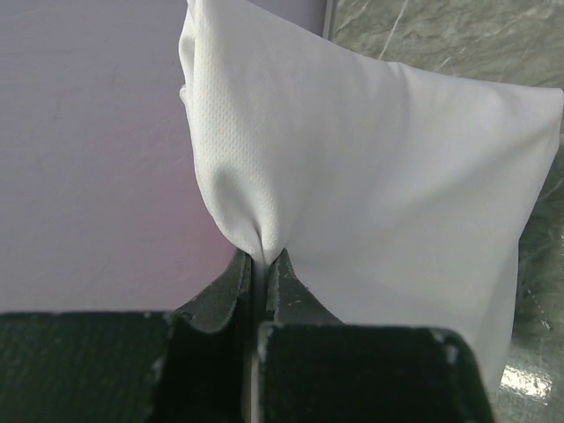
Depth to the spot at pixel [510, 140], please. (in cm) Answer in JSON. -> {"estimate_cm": 21.2}
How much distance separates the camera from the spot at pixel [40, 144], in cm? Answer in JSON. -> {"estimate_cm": 28.7}
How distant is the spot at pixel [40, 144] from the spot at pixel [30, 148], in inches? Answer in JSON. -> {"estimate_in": 0.3}
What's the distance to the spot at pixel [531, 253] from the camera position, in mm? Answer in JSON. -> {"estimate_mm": 291}
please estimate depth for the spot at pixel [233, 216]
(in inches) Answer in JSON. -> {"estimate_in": 4.9}
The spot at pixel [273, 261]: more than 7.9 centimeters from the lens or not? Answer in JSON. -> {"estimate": true}
